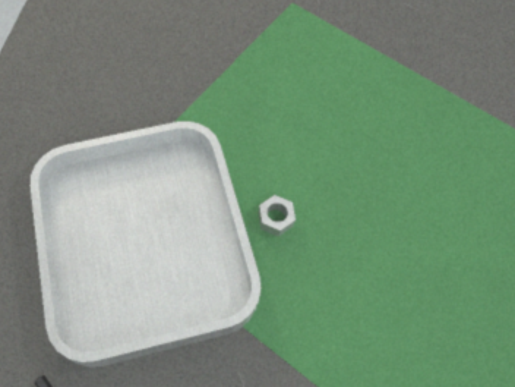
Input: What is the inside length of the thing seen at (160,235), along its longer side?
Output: Approx. 6.2 inches
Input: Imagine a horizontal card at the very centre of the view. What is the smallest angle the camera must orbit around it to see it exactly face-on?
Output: Approx. 26°
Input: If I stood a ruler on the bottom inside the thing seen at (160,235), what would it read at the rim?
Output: Approx. 0.8 inches
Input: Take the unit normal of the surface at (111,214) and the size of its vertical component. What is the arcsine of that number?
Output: Approx. 90°
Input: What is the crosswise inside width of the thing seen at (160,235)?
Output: Approx. 5.4 inches
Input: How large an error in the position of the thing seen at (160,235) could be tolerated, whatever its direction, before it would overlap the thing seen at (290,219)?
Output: Approx. 0.6 inches
